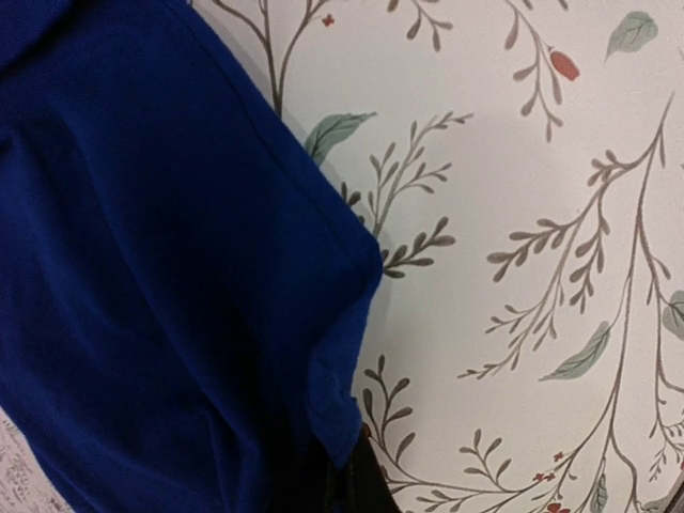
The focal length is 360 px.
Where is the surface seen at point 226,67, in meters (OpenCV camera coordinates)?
(-0.035, -0.056, 0.099)

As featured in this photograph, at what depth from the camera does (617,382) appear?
3.70 inches

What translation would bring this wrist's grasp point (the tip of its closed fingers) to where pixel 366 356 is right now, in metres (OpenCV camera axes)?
(0.008, -0.020, 0.015)

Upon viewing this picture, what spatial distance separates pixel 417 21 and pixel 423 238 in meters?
0.06

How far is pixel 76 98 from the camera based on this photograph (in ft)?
0.34

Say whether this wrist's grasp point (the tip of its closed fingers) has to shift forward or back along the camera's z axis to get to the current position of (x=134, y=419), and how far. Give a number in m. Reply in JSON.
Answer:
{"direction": "forward", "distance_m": 0.019}

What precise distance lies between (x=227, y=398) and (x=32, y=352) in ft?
0.33

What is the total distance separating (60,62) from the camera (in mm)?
102

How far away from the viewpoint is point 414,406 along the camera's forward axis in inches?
4.24

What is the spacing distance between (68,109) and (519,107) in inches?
6.06

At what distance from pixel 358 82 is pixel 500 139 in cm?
4.3

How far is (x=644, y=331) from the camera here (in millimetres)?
90

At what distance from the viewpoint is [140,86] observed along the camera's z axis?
0.331 feet

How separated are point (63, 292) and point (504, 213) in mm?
156

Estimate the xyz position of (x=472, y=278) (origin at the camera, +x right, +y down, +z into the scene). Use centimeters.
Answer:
(3.8, 0.8, 9.9)

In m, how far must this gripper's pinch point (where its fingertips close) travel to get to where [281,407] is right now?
0.02

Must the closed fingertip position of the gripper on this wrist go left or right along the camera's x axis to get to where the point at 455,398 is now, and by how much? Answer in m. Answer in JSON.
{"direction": "right", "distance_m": 0.036}

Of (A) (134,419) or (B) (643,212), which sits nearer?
(B) (643,212)

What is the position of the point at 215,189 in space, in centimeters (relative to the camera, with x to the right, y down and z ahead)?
(-3.7, -1.8, 10.2)

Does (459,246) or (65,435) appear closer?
(459,246)

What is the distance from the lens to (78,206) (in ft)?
0.36

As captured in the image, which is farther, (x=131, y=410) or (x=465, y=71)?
(x=131, y=410)

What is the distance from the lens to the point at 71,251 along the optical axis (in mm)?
109

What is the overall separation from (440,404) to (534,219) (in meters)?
0.06

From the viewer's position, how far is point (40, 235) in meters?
0.11
